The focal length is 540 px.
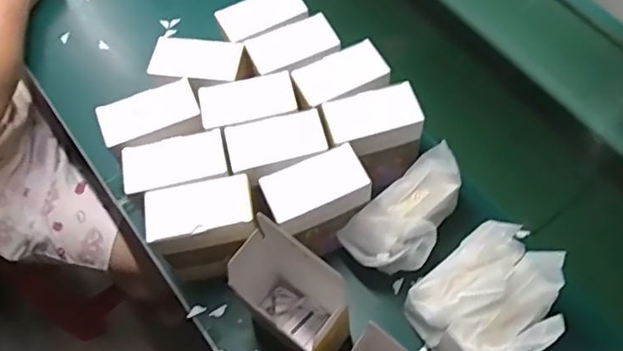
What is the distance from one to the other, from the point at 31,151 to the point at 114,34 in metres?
0.27

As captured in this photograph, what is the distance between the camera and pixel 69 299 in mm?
1424

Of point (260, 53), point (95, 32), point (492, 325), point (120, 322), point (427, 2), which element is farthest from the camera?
point (120, 322)

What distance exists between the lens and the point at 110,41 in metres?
0.99

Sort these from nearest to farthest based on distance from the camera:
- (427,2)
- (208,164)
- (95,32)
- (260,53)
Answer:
(208,164)
(260,53)
(95,32)
(427,2)

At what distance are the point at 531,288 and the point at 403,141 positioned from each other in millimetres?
241

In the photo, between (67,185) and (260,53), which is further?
(67,185)

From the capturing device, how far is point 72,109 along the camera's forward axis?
104.4cm

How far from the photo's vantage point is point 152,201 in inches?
26.01

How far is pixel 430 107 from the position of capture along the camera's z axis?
881 millimetres

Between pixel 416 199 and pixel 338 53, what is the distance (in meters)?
0.23

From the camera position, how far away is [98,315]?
1423 millimetres

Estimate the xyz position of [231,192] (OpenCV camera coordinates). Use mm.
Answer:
(-93, 20, 654)

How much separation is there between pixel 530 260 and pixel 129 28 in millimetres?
775

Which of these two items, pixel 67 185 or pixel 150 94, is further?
pixel 67 185

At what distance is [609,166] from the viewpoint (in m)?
0.87

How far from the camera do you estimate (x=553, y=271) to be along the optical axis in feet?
2.04

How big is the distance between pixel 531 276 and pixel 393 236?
171 mm

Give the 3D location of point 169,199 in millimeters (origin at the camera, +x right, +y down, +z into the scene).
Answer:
(-166, 28, 659)

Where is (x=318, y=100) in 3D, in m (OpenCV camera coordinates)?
(0.010, -0.098, 0.712)

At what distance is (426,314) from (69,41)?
0.78 metres

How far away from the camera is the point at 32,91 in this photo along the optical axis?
3.488ft

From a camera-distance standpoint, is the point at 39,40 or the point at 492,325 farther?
the point at 39,40
